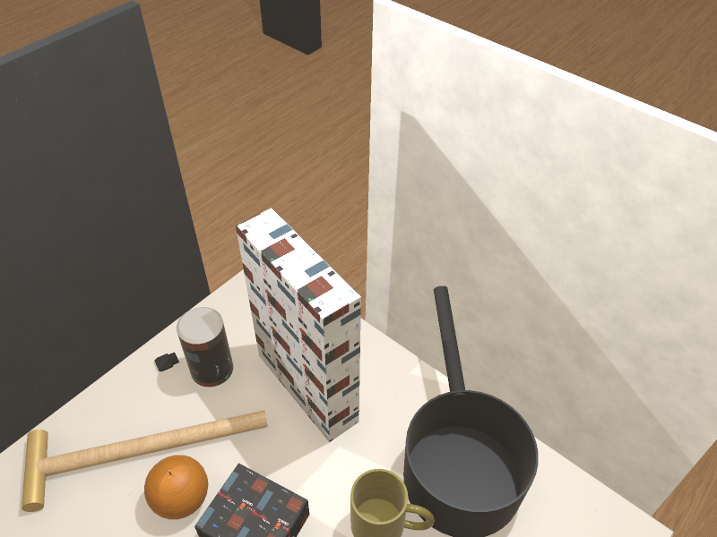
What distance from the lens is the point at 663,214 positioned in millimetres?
980

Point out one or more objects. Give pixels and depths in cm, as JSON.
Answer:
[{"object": "pot", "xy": [467, 451], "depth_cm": 95.7}, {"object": "can", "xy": [205, 346], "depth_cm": 94.8}]

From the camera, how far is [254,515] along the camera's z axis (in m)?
0.847

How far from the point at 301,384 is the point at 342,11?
3.139 metres

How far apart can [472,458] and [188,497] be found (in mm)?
391

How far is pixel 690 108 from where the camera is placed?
3.072 m

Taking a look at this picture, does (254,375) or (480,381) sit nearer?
(254,375)

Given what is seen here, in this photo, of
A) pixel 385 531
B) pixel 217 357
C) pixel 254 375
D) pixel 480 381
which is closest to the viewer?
pixel 385 531

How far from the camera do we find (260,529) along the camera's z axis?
835 millimetres

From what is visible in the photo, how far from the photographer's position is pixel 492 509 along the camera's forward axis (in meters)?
0.808

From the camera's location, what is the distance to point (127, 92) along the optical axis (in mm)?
1105

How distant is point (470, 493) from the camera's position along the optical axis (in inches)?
36.02

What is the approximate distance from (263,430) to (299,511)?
0.530 ft

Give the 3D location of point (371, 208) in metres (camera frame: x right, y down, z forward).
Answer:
(0.028, -0.132, 1.457)

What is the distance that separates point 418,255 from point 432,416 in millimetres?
556

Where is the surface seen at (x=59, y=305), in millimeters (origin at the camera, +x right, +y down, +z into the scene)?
(-545, 68, 1222)

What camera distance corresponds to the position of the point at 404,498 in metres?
0.837

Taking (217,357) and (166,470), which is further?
(217,357)
